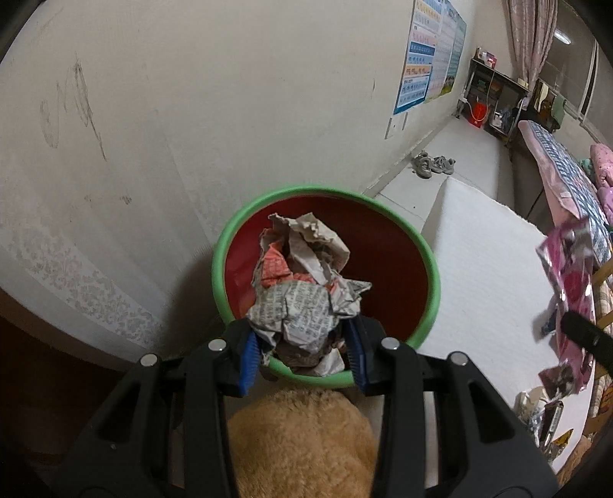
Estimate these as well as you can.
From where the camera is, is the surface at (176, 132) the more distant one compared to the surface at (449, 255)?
No
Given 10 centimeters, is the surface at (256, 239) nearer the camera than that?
No
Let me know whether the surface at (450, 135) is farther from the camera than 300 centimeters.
No
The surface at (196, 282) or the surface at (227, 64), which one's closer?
The surface at (227, 64) is closer to the camera.
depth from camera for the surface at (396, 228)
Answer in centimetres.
Maybe 28.8 centimeters.
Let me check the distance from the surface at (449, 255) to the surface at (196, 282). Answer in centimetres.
Estimated: 43.6 centimeters.
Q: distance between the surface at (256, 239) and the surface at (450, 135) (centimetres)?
Around 193.2 centimeters, point to point.
